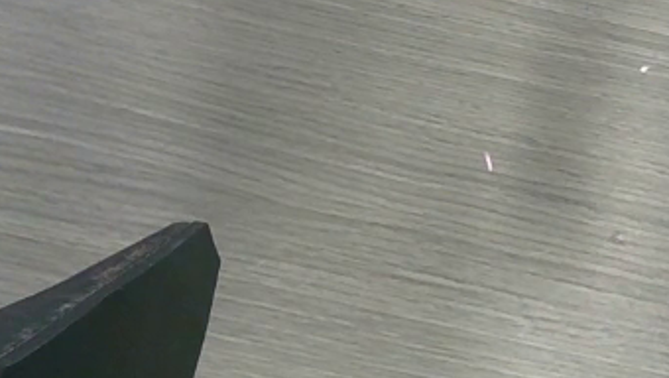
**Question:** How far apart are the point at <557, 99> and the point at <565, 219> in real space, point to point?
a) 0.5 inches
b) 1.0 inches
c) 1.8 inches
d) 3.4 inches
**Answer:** c)

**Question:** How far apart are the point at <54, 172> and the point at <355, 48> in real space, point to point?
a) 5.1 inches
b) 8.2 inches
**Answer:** a)

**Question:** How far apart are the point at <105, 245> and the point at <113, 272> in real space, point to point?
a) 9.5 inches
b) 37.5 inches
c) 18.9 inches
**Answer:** a)

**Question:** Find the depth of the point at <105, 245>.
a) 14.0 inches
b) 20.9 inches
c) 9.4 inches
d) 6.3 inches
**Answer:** a)

